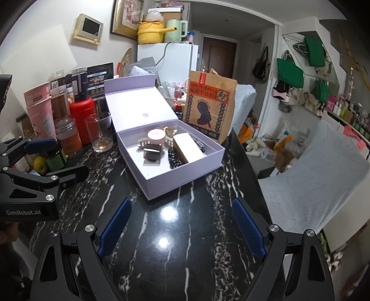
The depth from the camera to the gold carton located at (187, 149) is 13.6 inches.
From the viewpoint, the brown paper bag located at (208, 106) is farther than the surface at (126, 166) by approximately 2.8 inches.
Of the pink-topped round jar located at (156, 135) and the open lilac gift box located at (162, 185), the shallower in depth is the open lilac gift box.
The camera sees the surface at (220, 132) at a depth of 17.7 inches.
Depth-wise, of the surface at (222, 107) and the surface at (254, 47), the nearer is the surface at (222, 107).
